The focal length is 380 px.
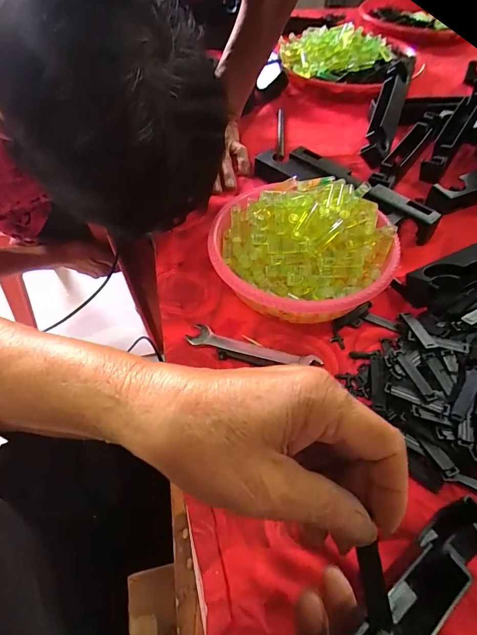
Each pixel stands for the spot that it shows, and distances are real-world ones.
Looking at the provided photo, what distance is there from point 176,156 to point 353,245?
6.88 inches

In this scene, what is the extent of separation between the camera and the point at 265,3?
1.574 ft

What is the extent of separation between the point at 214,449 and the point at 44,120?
28.1cm

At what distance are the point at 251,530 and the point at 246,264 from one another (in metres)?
0.208

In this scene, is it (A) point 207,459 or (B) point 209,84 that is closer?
(A) point 207,459

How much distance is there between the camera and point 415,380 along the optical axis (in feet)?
0.978

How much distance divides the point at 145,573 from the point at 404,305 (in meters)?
0.308

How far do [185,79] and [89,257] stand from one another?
445 mm

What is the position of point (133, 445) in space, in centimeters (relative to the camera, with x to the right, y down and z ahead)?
(-4.4, 5.4, 16.0)

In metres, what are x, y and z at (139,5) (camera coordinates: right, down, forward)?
(-0.067, -0.211, 0.257)

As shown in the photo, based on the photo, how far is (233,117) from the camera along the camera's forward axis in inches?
21.19

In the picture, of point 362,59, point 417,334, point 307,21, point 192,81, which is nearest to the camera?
point 192,81

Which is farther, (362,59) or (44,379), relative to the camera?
(362,59)

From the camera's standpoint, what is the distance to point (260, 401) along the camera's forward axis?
0.522ft

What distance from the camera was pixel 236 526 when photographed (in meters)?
0.248

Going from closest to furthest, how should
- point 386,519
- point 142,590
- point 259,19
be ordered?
point 386,519
point 142,590
point 259,19

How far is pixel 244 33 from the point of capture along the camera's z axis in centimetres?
50.2

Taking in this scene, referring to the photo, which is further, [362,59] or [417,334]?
[362,59]

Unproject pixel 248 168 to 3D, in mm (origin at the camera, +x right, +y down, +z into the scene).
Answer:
(13, -195, 496)

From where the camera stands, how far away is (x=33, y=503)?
1.030ft

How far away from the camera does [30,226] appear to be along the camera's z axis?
1.997 feet

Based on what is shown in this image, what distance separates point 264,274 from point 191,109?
14.5cm

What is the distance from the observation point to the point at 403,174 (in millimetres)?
494
